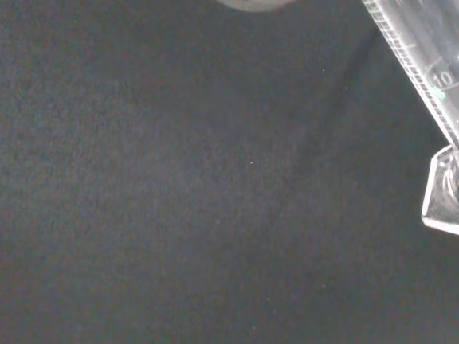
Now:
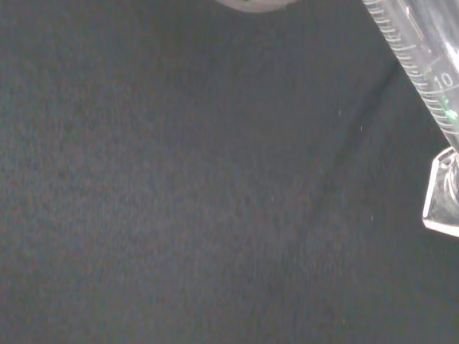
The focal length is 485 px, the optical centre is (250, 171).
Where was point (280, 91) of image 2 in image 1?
[259, 45]
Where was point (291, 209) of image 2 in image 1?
[271, 174]
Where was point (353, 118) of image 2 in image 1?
[338, 76]
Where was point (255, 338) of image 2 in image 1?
[233, 305]
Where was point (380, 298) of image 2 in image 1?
[362, 264]
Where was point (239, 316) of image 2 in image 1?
[216, 283]
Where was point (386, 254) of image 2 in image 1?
[369, 220]
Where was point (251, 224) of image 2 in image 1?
[228, 189]
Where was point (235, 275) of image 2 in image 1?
[212, 242]
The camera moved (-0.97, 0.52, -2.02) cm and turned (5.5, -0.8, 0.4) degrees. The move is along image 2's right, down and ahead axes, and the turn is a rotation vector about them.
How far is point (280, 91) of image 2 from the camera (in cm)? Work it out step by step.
Same point in image 1: (259, 45)
Lens distortion: small
With the camera's turn undone = (259, 45) rotated by (-5.5, 0.8, -0.4) degrees = (265, 94)
Shift in x = 265 - 280 = -15 px
Pixels from centre = 265 - 250 = 15 px
Depth = (focal length * move right - pixels from centre * move ahead) / shift = (485 * (-0.97) - 15 * (-2.02)) / (-15) = (-470.45 - (-30.3)) / (-15) = -440.15 / (-15) = 29.3 cm
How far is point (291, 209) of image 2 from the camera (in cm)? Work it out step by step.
Same point in image 1: (271, 174)
Lens distortion: small
With the camera's turn undone = (271, 174) rotated by (-5.5, 0.8, -0.4) degrees = (278, 221)
Shift in x = 278 - 291 = -13 px
Pixels from centre = 278 - 250 = 28 px
Depth = (focal length * move right - pixels from centre * move ahead) / shift = (485 * (-0.97) - 28 * (-2.02)) / (-13) = (-470.45 - (-56.56)) / (-13) = -413.89 / (-13) = 31.8 cm
